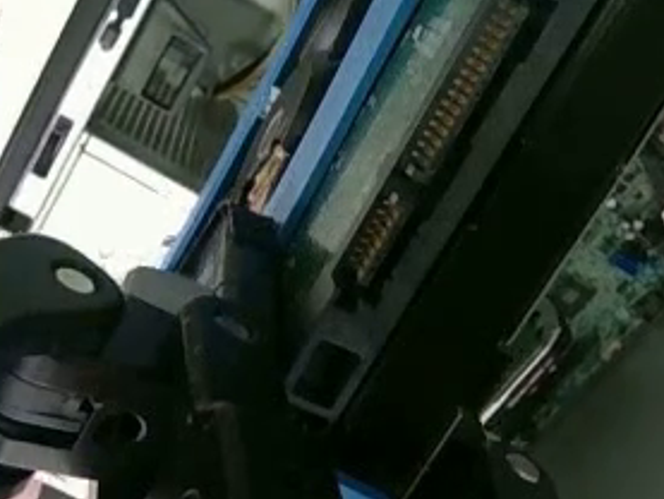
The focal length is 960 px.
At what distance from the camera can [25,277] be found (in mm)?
104

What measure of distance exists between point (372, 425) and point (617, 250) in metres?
0.454

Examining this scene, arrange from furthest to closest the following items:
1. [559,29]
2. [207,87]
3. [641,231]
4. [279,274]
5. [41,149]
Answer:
[641,231] → [207,87] → [41,149] → [279,274] → [559,29]

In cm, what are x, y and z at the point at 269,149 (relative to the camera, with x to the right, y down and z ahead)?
(-1.2, -1.9, 18.6)

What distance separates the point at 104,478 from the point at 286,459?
0.026 metres

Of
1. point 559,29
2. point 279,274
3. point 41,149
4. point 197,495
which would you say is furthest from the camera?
point 41,149

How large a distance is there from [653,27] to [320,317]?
0.050 meters

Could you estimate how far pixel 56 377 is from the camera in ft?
0.342

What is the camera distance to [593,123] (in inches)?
4.49

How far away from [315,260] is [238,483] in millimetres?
53

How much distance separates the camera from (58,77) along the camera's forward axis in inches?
13.61

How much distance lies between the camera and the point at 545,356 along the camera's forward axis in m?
0.500

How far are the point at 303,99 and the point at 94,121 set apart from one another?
8.39 inches

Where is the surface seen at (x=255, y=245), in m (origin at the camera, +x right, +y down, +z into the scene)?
(-0.012, 0.000, 0.147)

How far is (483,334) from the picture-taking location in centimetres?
12.2

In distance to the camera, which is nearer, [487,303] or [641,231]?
[487,303]

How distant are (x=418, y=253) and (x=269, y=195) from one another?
2.20 inches

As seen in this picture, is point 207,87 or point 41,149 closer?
point 41,149

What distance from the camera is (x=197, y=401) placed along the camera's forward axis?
3.92 inches

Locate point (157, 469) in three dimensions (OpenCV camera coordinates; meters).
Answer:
(-0.020, 0.025, 0.107)

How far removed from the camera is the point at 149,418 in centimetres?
10.9

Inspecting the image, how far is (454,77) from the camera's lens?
117 millimetres
